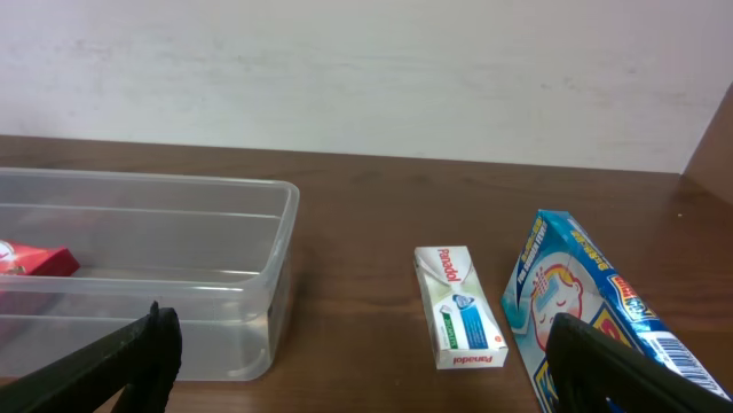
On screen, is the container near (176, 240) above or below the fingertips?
Above
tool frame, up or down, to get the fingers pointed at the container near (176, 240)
Down
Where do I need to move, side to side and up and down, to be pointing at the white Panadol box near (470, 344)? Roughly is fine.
Right 77mm, then down 134mm
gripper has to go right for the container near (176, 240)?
No
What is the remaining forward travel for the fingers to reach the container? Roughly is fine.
221mm
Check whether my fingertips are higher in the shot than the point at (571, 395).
Yes
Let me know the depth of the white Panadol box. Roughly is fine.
270mm
